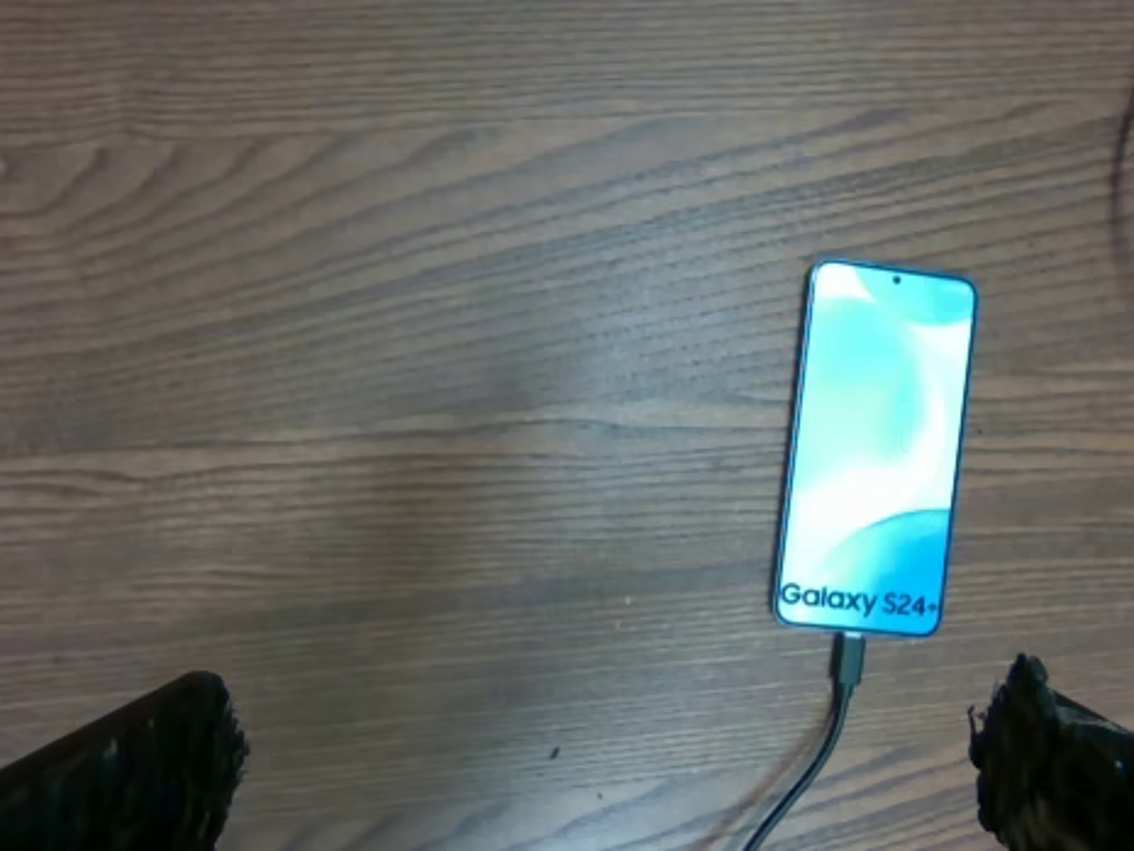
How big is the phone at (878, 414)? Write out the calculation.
True span ≈ 15.6 cm
Edge pixels: (855, 629), (895, 268)
Span in the image = √((895 - 855)² + (629 - 268)²) = 363 px
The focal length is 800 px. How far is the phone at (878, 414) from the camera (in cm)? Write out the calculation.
Distance = focal length × true span / span in the image = 800 × 15.6 / 363 = 34.4 cm
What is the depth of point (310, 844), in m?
0.327
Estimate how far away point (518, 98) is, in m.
0.332
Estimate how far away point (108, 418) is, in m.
0.317
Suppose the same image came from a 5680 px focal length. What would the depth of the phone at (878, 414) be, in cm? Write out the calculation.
Distance = focal length × true span / span in the image = 5680 × 15.6 / 363 = 244.1 cm
